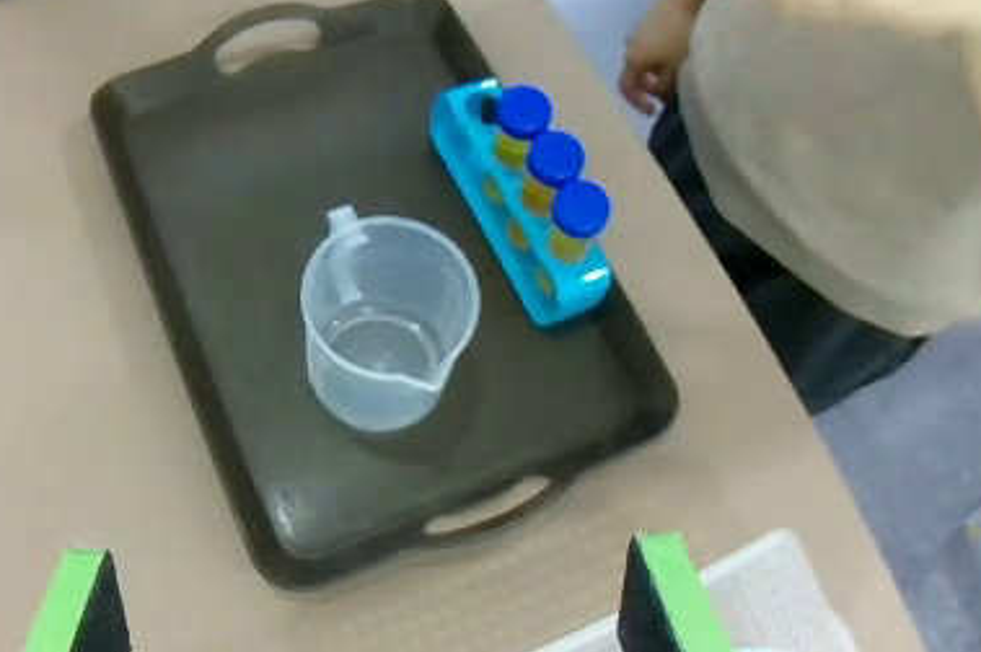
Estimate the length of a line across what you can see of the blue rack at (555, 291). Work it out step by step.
Actual size ≈ 17.3 cm
Edges: (457, 90), (581, 311)
Size in pixels = sqrt((581 - 457)^2 + (311 - 90)^2) = 253 px
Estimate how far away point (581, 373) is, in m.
0.607
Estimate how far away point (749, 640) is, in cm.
51.9
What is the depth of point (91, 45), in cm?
71.4
